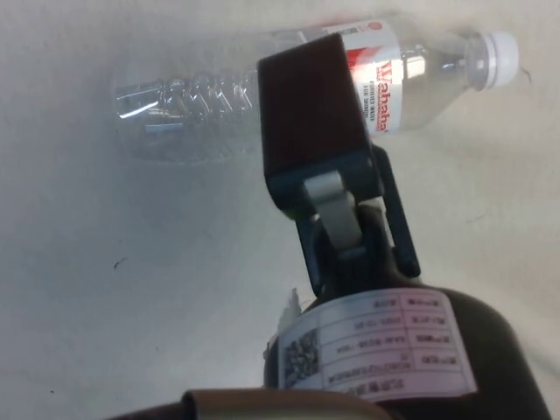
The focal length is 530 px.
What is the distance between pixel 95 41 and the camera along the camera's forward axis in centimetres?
31.5

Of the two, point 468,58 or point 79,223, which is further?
point 79,223

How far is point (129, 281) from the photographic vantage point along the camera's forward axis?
457 mm

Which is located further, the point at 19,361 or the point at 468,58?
the point at 19,361

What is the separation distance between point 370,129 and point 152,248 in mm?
216

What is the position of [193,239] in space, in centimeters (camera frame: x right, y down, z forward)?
(-7.1, 1.6, 43.1)

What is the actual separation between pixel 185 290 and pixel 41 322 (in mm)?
133

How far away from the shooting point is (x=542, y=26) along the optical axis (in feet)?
1.110

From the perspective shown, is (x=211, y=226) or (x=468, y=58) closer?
(x=468, y=58)

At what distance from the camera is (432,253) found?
0.472 m

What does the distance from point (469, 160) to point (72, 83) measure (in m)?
0.284

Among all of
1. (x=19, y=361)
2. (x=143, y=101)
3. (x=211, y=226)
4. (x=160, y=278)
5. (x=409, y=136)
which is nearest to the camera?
(x=143, y=101)

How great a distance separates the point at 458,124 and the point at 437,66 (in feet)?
0.319

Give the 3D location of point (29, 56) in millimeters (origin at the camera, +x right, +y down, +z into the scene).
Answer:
(-149, -96, 317)

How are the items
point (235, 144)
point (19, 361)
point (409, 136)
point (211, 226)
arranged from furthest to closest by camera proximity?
point (19, 361) → point (211, 226) → point (409, 136) → point (235, 144)

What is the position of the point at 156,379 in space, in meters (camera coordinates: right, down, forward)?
(-0.131, 0.167, 0.559)

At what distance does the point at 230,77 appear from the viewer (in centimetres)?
30.6

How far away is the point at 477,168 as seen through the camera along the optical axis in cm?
41.2

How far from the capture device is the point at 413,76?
0.947ft

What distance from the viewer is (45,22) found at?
0.304 m

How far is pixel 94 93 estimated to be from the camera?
33.6 cm

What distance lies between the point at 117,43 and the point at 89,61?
0.84 inches

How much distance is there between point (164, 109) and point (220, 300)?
0.752ft
